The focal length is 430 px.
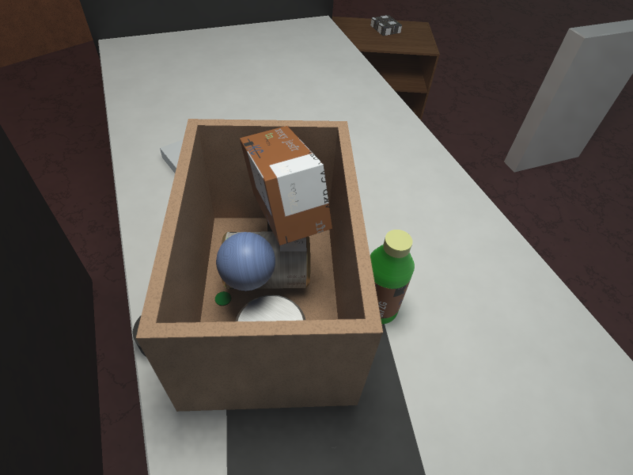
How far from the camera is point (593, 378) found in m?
0.526

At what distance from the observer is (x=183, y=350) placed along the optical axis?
0.365 m

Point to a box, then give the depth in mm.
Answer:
(287, 184), 436 mm

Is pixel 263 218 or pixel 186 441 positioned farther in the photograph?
pixel 263 218

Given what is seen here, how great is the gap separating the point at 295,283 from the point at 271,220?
0.105 m

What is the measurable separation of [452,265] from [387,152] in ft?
0.868

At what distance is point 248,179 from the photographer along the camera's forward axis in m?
0.602

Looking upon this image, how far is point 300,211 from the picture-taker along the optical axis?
1.502 ft

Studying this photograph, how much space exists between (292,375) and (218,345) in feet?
0.299

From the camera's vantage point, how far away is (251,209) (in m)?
0.648

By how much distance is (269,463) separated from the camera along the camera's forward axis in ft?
1.460

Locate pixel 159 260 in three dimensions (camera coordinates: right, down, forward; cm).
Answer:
(-14.4, 2.1, 39.5)

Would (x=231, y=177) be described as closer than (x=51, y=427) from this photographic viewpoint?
Yes

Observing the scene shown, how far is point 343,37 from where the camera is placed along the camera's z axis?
1082mm

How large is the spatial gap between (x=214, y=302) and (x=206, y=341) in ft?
0.694

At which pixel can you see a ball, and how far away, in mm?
(245,261), 461 mm

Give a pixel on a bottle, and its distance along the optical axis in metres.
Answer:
(392,272), 0.481 metres

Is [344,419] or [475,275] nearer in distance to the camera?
[344,419]

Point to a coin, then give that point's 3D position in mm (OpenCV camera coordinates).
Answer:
(222, 298), at (-122, 80, 564)

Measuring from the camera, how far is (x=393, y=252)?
18.36 inches

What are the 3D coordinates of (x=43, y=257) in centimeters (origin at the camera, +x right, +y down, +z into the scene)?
(-72.8, 5.4, 115.1)
